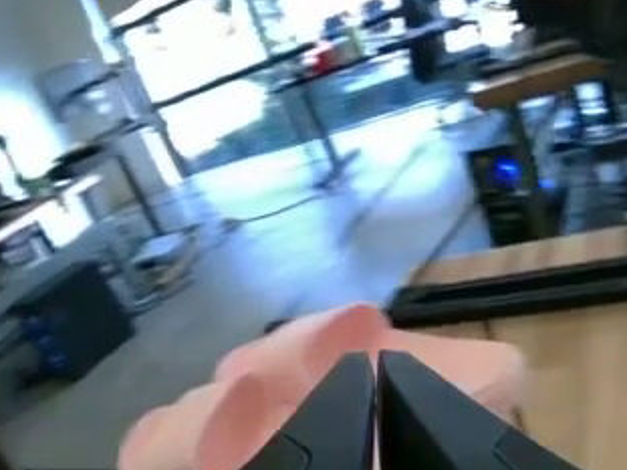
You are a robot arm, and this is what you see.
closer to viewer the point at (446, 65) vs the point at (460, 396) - the point at (460, 396)
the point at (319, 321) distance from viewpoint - 48 cm
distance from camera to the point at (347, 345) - 49 cm
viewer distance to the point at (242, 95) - 520 cm
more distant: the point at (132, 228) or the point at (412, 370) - the point at (132, 228)
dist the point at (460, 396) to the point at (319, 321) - 40 cm
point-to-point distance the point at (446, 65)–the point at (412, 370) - 468 cm
